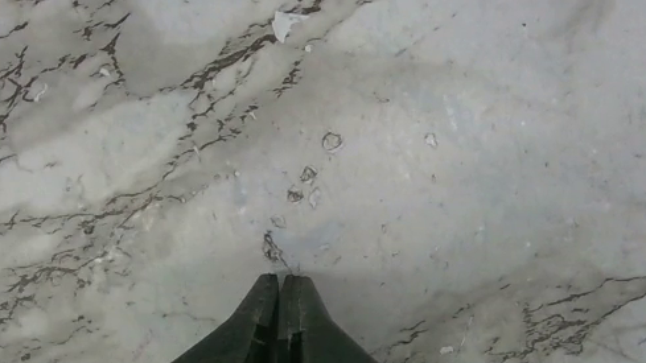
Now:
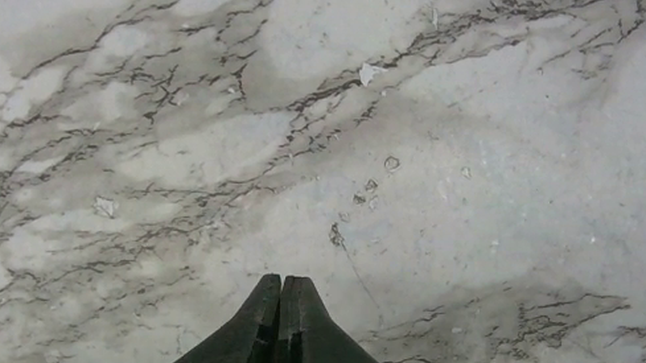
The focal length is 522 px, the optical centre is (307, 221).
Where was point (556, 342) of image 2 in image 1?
[576, 347]
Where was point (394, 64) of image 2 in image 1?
[316, 7]
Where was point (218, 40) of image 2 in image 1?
[76, 5]
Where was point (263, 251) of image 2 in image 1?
[178, 282]
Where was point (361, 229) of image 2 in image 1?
[303, 234]
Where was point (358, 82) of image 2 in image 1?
[272, 38]
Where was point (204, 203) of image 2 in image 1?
[90, 229]
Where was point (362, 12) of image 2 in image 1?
out of view
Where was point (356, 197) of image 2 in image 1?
[290, 193]
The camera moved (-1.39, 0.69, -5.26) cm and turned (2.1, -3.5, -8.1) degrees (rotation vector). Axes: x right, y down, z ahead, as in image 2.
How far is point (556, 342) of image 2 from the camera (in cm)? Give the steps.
Same point in image 1: (576, 347)
Lens distortion: small
Without the rotation = (576, 347) rotated by (-2.1, 3.5, 8.1) degrees = (598, 413)
Shift in y = 413 - 342 = 71 px
Pixels from centre = 413 - 221 = 192 px
Depth = (focal length * move down - pixels from centre * move ahead) / shift = (522 * 0.69 - 192 * (-5.26)) / 71 = (360.18 - (-1009.92)) / 71 = 1370.1 / 71 = 19.3 cm
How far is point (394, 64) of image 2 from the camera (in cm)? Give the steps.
Same point in image 1: (316, 7)
Lens distortion: small
Without the rotation = (316, 7) rotated by (-2.1, 3.5, 8.1) degrees = (376, 34)
Shift in y = 34 - 64 = -30 px
Pixels from centre = 34 - 221 = -187 px
Depth = (focal length * move down - pixels from centre * move ahead) / shift = (522 * 0.69 - (-187) * (-5.26)) / (-30) = (360.18 - 983.62) / (-30) = -623.44 / (-30) = 20.8 cm
